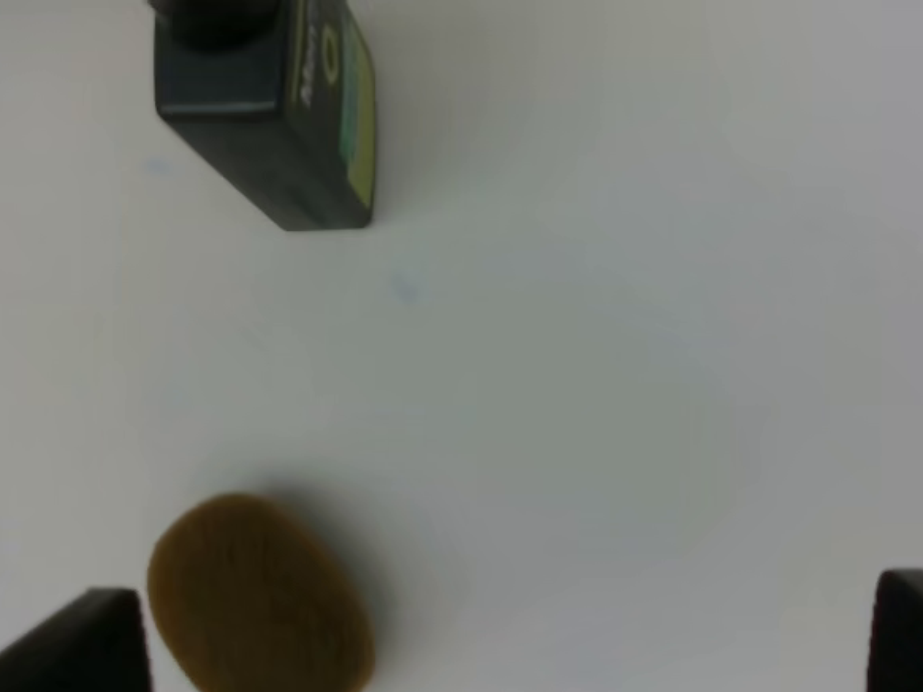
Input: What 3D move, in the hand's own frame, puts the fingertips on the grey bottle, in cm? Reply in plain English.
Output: Travel 5.3 cm left, 4.7 cm up and 14.4 cm forward.
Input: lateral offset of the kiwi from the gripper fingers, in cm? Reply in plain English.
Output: Just about 6.9 cm left.
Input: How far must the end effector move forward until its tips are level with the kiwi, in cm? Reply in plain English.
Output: 14.8 cm.
